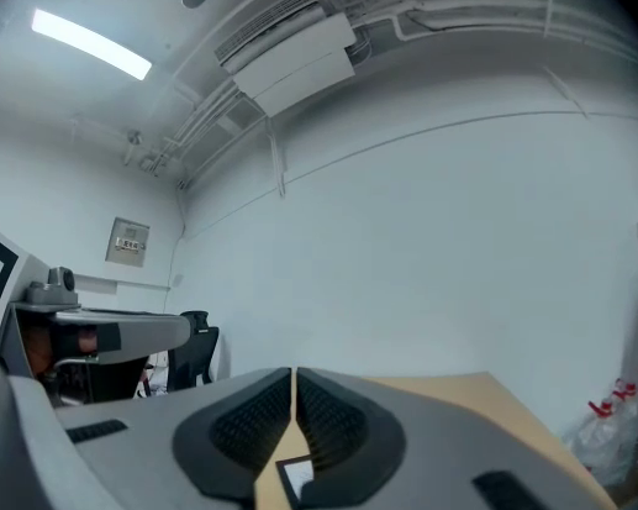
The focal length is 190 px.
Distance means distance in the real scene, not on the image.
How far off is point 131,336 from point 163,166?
267.1 cm

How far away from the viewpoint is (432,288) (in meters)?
0.763

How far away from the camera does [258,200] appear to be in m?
1.426

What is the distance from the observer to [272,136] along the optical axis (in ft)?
4.813

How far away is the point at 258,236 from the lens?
1323 millimetres

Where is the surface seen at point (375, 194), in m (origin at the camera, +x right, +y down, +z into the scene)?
(0.307, -0.326, 0.994)

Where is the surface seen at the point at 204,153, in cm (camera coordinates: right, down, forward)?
(-132.0, -125.8, 187.9)

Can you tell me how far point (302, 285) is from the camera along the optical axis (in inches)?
41.59

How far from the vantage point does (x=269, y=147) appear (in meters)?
1.543

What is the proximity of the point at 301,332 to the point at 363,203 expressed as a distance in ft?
2.597

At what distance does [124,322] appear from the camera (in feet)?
0.222

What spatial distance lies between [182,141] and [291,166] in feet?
4.386

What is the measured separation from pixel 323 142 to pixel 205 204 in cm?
143.2

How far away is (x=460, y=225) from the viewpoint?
0.767 m

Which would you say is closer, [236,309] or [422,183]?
[422,183]

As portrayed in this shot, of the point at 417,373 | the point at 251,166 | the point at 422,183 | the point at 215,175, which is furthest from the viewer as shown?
the point at 215,175

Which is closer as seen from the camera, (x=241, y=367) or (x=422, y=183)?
(x=422, y=183)

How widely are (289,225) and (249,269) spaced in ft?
1.421

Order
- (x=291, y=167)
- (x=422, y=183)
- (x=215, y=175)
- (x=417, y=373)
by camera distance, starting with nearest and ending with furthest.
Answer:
(x=417, y=373), (x=422, y=183), (x=291, y=167), (x=215, y=175)

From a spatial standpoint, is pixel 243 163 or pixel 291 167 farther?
pixel 243 163

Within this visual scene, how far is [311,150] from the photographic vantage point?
1.303 meters

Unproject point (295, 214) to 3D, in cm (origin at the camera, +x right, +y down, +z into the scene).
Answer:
(-14.9, -26.9, 121.4)

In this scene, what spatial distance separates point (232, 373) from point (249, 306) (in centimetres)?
55.5
